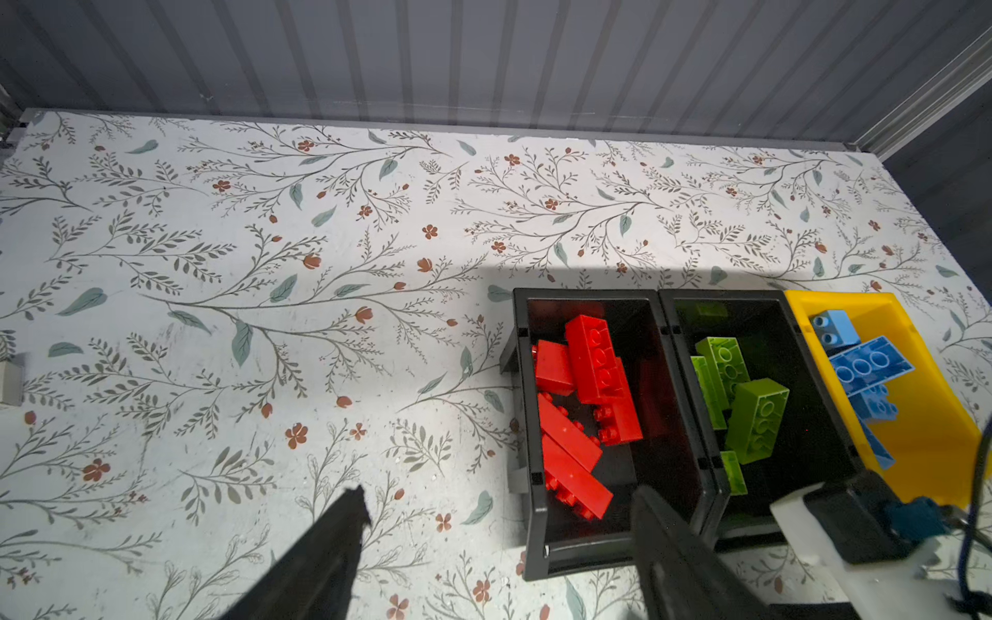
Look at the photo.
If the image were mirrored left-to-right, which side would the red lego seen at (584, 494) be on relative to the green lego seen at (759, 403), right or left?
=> right
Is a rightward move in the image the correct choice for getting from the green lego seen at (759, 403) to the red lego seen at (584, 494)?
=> no
